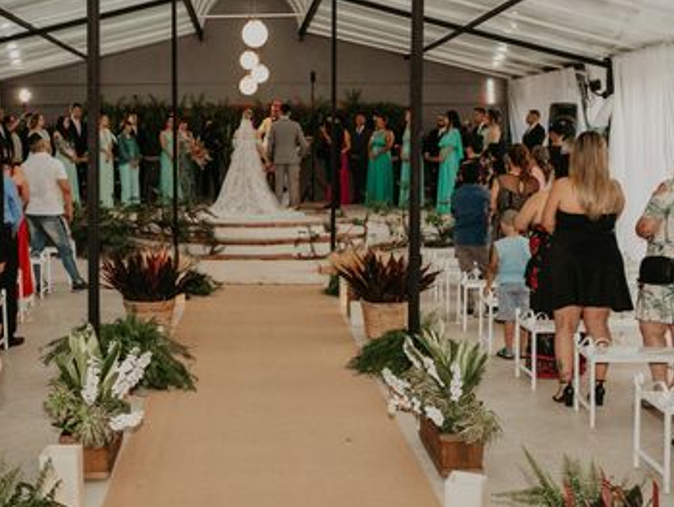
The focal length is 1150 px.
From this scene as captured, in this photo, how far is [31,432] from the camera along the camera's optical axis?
20.1 ft

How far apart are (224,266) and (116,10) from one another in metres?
6.12

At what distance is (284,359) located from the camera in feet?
27.7

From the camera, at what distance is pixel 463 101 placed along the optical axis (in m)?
24.3

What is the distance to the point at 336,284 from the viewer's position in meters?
11.6

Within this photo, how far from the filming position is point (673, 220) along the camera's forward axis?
22.3 feet

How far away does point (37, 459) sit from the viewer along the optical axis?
5.55 meters

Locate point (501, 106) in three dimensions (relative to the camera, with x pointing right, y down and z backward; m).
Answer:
(3.42, -3.05, -24.10)

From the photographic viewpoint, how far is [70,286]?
12.3 m

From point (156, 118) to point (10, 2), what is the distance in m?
6.97

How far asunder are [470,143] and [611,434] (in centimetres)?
1205

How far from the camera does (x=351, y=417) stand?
6678 mm

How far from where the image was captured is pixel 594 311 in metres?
6.73

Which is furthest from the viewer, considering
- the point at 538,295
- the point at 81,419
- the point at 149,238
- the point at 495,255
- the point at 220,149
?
the point at 220,149

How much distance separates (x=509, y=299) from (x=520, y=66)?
13.3m

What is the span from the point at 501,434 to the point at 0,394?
316 centimetres

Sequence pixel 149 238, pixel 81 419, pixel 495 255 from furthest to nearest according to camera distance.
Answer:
pixel 149 238
pixel 495 255
pixel 81 419

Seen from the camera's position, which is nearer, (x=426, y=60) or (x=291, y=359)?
(x=291, y=359)

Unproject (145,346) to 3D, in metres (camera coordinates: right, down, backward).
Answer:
(-1.23, 0.59, -7.34)

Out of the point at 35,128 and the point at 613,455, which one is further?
the point at 35,128

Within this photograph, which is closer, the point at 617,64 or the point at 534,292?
the point at 534,292

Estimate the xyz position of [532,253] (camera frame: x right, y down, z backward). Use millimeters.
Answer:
(1323, -1, -7885)

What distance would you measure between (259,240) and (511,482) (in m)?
9.63
